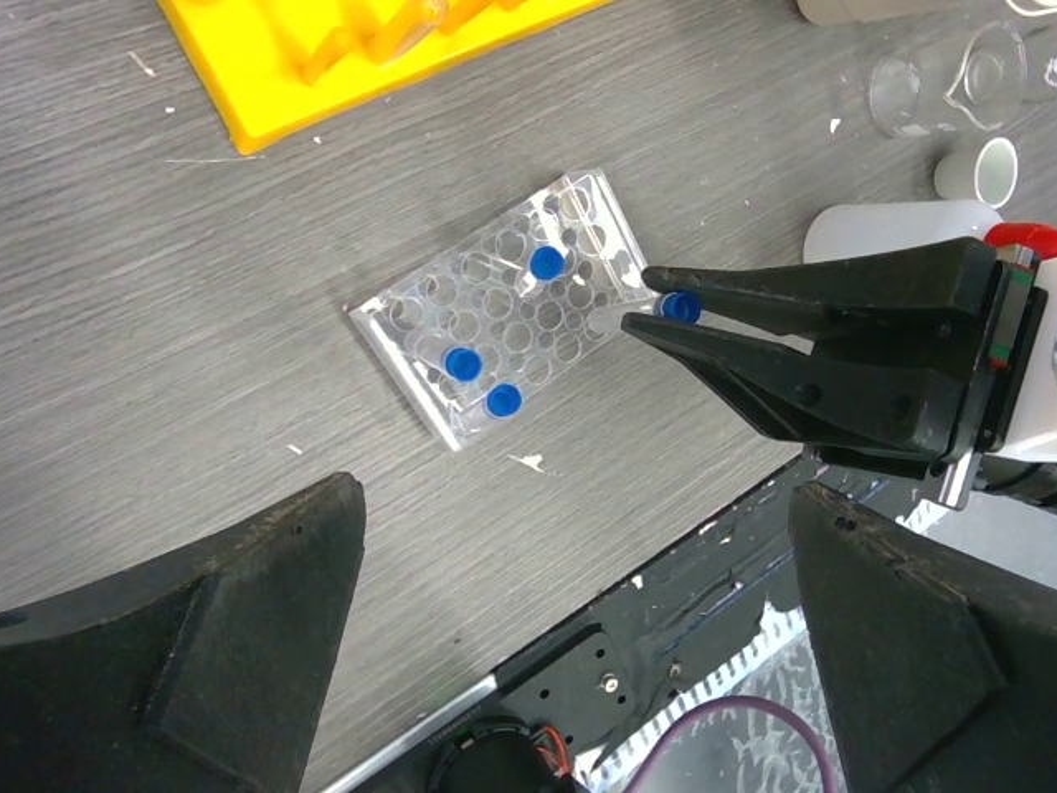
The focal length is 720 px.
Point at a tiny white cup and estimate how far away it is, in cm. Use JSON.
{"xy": [980, 169], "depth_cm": 46.2}
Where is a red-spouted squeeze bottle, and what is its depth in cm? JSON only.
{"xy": [894, 223], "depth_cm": 39.4}
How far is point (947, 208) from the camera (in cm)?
37.2
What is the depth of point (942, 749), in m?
0.09
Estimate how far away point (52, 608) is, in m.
0.08
